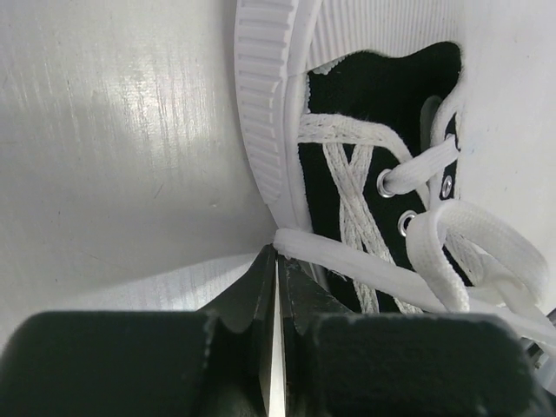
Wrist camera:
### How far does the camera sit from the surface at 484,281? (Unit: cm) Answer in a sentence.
The distance from the camera to the surface at 484,281 comes out to 11.2 cm.

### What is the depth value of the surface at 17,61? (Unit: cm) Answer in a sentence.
The surface at 17,61 appears at a camera distance of 8.5 cm.

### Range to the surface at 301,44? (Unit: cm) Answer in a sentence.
The camera sees the surface at 301,44 at a depth of 9.0 cm.

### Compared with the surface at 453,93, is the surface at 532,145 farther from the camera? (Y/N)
Y

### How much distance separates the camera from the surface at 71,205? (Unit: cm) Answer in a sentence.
The estimated depth of the surface at 71,205 from the camera is 10.4 cm.

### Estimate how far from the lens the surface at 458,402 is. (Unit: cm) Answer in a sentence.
The distance from the camera to the surface at 458,402 comes out to 2.8 cm.

